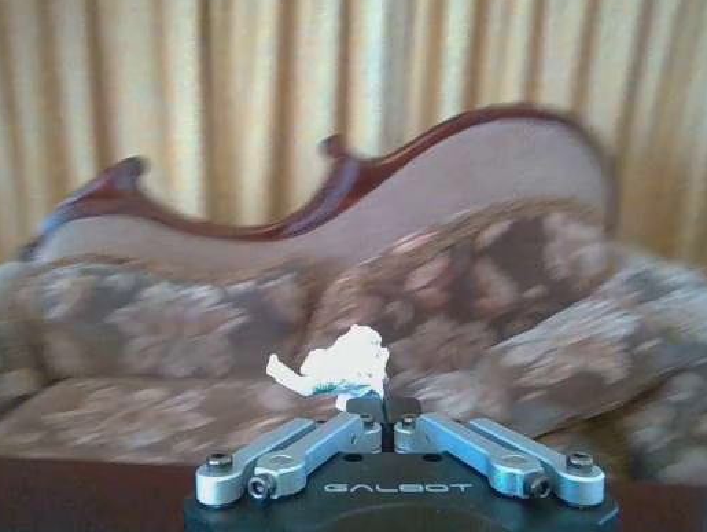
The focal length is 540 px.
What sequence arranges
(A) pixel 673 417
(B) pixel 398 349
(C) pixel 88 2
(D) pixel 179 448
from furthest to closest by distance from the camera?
(C) pixel 88 2, (B) pixel 398 349, (D) pixel 179 448, (A) pixel 673 417

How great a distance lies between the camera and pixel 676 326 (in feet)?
3.31

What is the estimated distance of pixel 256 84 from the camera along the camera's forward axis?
1.95 meters

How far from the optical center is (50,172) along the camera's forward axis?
2033mm

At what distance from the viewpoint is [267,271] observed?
140.0 cm

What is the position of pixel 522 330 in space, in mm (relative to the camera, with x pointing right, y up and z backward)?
(402, -154, -1275)

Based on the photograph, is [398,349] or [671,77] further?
[671,77]

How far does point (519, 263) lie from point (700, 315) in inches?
15.18

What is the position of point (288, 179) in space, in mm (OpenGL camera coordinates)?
(-244, 328, -2056)

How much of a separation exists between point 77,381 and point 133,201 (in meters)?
0.52

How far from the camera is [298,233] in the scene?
1548 mm

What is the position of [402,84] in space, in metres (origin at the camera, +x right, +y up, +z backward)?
(0.178, 0.653, -1.954)

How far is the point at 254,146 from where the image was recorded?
2007mm

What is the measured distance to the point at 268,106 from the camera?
1.97 meters

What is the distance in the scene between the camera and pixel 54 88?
76.47 inches

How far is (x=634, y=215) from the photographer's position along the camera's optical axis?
2.13 metres

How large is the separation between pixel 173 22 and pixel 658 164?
186.8cm

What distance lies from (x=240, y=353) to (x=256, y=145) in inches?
37.75

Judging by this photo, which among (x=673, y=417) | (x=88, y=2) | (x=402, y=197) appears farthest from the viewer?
(x=88, y=2)

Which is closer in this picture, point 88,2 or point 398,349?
point 398,349

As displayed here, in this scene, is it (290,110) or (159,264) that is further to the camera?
(290,110)

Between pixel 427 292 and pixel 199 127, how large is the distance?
3.714 feet

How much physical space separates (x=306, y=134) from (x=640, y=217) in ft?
4.44
